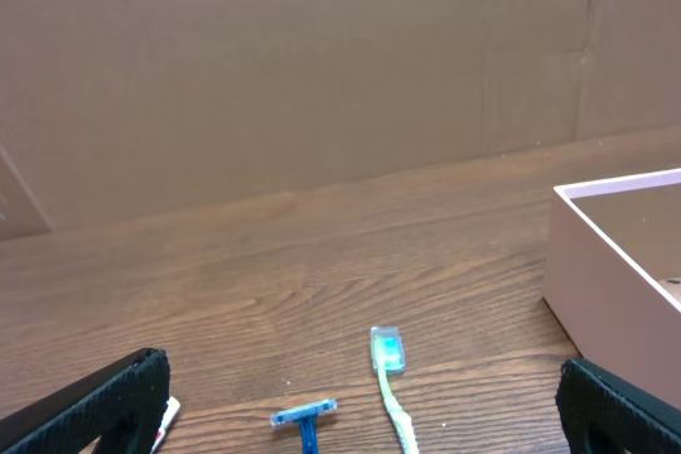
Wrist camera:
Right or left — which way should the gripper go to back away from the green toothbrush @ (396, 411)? left
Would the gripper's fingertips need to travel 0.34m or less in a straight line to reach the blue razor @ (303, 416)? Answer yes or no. yes
